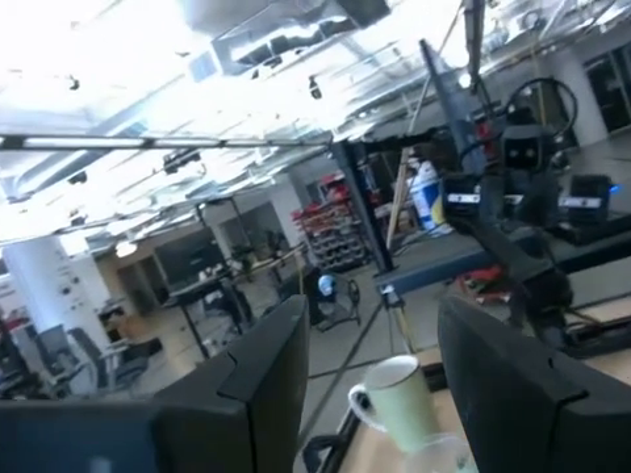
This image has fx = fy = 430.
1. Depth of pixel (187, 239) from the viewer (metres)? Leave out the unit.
4.88
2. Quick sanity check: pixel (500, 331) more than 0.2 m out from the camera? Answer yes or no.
No
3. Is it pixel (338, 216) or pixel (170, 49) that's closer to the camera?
pixel (170, 49)
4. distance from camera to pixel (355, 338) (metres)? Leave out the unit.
3.61
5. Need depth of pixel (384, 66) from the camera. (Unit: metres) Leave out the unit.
5.05
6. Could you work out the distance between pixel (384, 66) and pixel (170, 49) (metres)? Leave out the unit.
2.48
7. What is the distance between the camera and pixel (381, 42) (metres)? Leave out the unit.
4.73
